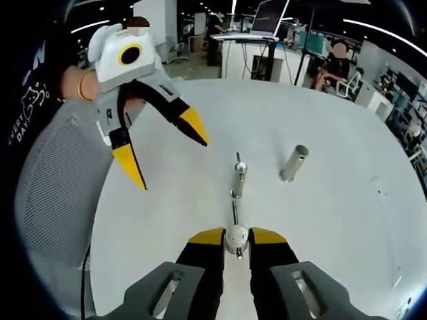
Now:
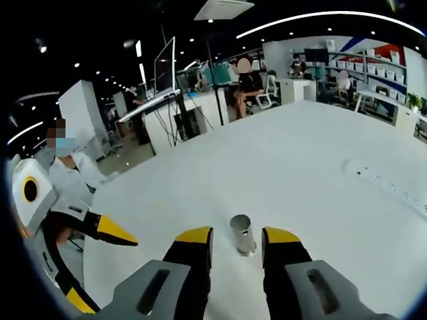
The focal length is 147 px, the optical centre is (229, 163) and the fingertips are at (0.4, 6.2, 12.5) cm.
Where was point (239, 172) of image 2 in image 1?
[304, 128]
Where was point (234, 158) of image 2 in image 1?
[303, 116]
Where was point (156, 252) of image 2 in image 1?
[214, 161]
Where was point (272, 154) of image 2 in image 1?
[332, 132]
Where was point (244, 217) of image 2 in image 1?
[305, 148]
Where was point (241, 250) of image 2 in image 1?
[283, 174]
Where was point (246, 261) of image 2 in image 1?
[282, 186]
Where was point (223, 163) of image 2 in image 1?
[294, 114]
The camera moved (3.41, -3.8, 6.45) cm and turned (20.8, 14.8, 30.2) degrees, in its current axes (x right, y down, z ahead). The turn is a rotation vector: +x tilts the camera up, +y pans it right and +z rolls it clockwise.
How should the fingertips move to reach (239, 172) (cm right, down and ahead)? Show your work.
Same point in image 1: (304, 128)
Lens distortion: too large to triangulate
Estimated depth ≈ 29.8 cm
Right of the camera = (x - centre x) * depth / focal length = (239 - 229) * 29.8 / 147 = 2.0 cm
Down from the camera = (y - centre y) * depth / focal length = (172 - 163) * 29.8 / 147 = 1.8 cm
Offset = (right, down, depth) - fingertips = (2.0, 1.8, 29.8) - (0.4, 6.2, 12.5) = (1.6, -4.4, 17.3) cm
If I closed now, would that point be between the fingertips? no
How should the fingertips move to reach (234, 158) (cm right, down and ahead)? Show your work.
Same point in image 1: (303, 116)
Lens distortion: too large to triangulate
Estimated depth ≈ 34.6 cm
Right of the camera ≈ 1.0 cm
Down from the camera ≈ -1.3 cm
Offset = (right, down, depth) - fingertips = (1.0, -1.3, 34.6) - (0.4, 6.2, 12.5) = (0.6, -7.5, 22.1) cm
If I closed now, would that point be between the fingertips? no
